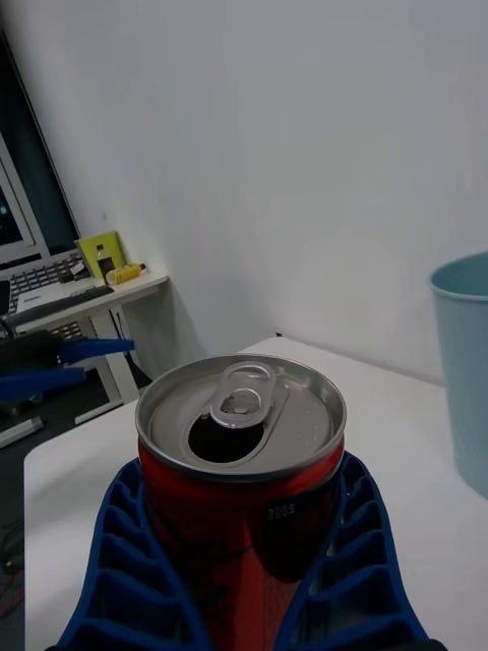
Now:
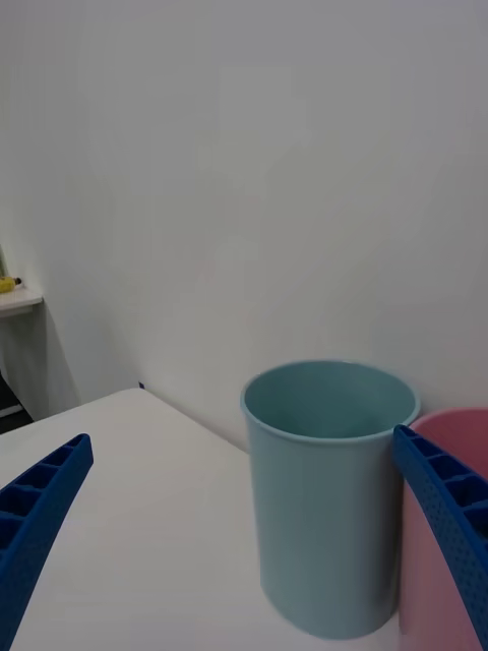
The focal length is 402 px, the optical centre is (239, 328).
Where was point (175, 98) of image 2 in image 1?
[295, 28]
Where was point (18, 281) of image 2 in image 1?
[143, 266]
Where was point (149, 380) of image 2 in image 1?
[286, 329]
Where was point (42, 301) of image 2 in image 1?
[167, 279]
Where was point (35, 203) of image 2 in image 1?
[152, 187]
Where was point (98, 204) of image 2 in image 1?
[218, 167]
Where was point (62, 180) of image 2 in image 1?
[178, 155]
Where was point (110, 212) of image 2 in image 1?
[231, 170]
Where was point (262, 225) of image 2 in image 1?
[409, 129]
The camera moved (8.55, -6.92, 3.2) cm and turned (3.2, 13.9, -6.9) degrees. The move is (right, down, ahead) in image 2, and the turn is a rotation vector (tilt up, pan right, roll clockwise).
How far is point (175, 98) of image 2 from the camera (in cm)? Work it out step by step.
Same point in image 1: (295, 28)
Lens distortion: too large to triangulate
Estimated depth ≈ 61.2 cm
